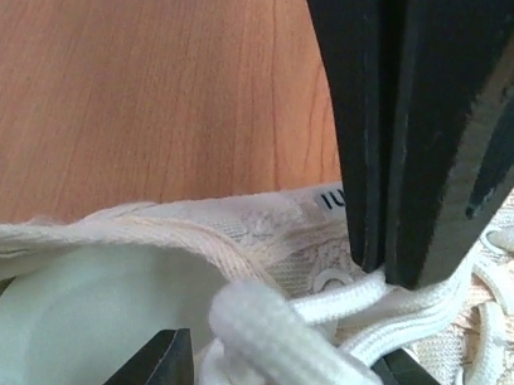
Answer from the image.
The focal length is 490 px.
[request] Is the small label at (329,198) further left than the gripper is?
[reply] no
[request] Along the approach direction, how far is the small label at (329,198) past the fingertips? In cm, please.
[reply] 3.5
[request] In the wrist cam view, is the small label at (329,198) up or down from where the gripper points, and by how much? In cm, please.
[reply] up 1.8
